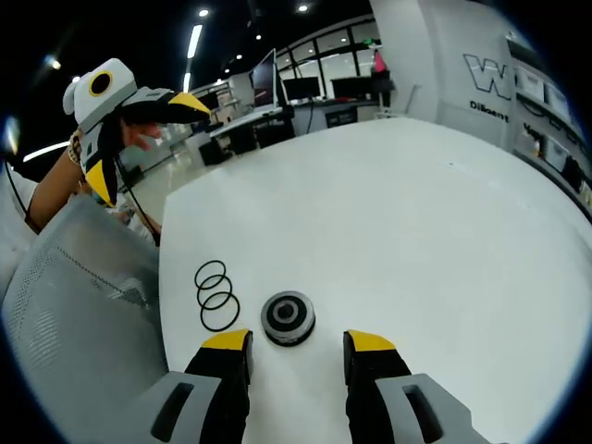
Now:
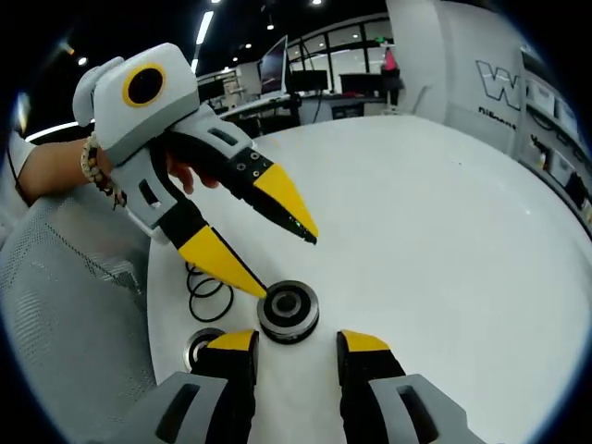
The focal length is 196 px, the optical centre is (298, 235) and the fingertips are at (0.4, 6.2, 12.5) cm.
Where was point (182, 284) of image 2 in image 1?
[193, 299]
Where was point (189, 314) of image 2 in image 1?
[201, 325]
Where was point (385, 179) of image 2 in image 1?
[377, 188]
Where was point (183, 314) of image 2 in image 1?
[195, 326]
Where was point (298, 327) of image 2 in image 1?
[297, 331]
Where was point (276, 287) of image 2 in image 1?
[276, 297]
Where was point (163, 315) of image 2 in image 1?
[175, 328]
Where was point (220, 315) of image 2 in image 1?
[229, 325]
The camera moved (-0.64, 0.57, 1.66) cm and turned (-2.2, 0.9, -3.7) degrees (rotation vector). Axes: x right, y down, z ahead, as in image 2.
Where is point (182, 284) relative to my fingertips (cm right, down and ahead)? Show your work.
Match in image 1: (193, 299)
Lens distortion: too large to triangulate
Depth ≈ 16.5 cm
Right of the camera ≈ -11.4 cm
Down from the camera ≈ 4.8 cm
Offset = (right, down, depth) − fingertips = (-11.4, 4.8, 16.5) − (0.4, 6.2, 12.5) = (-11.8, -1.4, 4.0) cm
Is that point where the fingertips would close? no
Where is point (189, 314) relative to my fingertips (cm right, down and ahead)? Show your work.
Match in image 1: (201, 325)
Lens distortion: too large to triangulate
Depth ≈ 14.1 cm
Right of the camera ≈ -9.5 cm
Down from the camera ≈ 6.8 cm
Offset = (right, down, depth) − fingertips = (-9.5, 6.8, 14.1) − (0.4, 6.2, 12.5) = (-9.9, 0.6, 1.6) cm
Is that point where the fingertips would close? no
